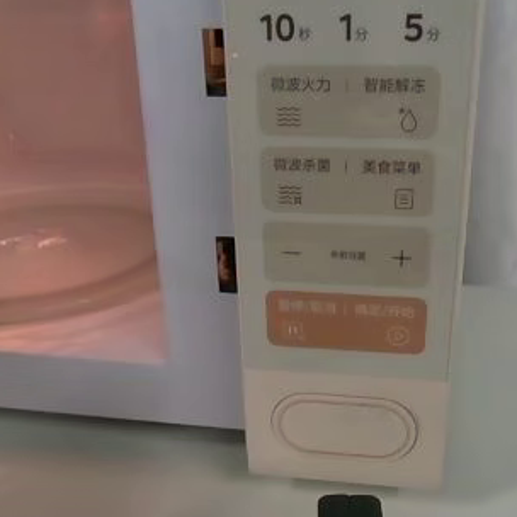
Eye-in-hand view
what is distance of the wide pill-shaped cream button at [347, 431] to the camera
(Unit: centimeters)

26.6 cm.

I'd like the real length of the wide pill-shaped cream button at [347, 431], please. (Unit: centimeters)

5.8 cm.

